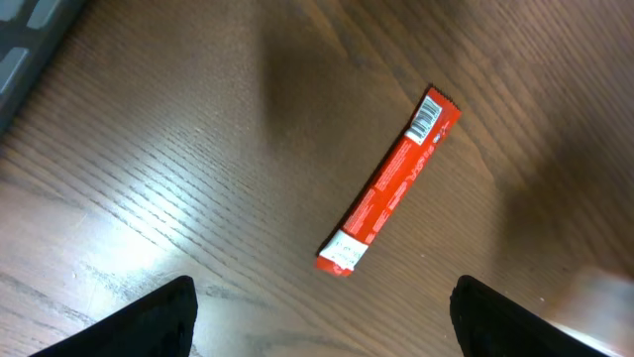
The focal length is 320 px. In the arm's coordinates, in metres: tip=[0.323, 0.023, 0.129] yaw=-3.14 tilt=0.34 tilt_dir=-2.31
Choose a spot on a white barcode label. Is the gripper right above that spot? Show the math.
White barcode label: at (428, 114)
Spot straight below the gripper: (271, 186)
Gap right in the image ≈ 0.111 m
Gap up in the image ≈ 0.051 m
Image right, in the arm's axes = (cos(yaw), sin(yaw)) = (cos(-3.14), sin(-3.14)) = (-1.000, -0.002)
Image up, in the arm's axes = (-sin(yaw), cos(yaw)) = (0.002, -1.000)
Move = gap right × image right + gap up × image up = 0.111 × (-1.000, -0.002) + 0.051 × (0.002, -1.000) = (-0.111, -0.051) m
Goal = tip + move = (0.323, 0.023) + (-0.111, -0.051) = (0.212, -0.028) m
Distance to move = √((-0.111)² + (-0.051)²) = 0.122 m
Lined up (within 0.02 m)? 0.122 ≥ 0.02, so no
